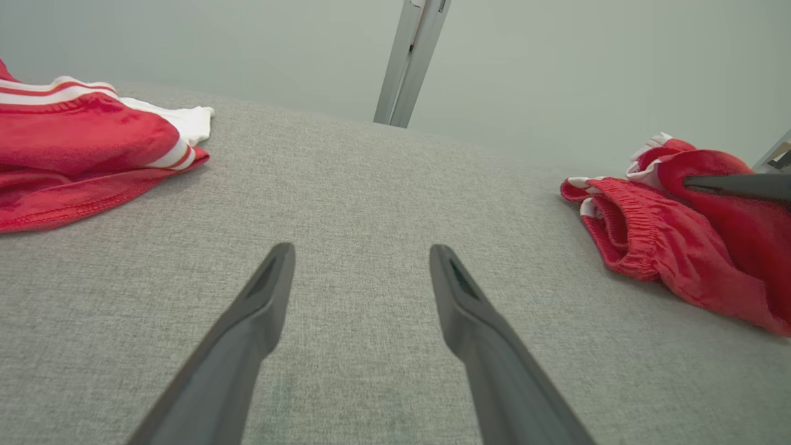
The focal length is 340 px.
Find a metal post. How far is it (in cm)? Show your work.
Pixel: (415, 64)
Endpoints: (390, 54), (429, 65)
Apparent size = sqrt((429 - 390)**2 + (65 - 54)**2) = 41 px
True size ~ 7.8 cm
Distance from the camera = focal length * true size / apparent size = 340 * 7.8 / 41 = 64.7 cm
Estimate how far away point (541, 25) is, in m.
0.60
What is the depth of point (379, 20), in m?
0.58
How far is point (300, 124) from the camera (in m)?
0.34
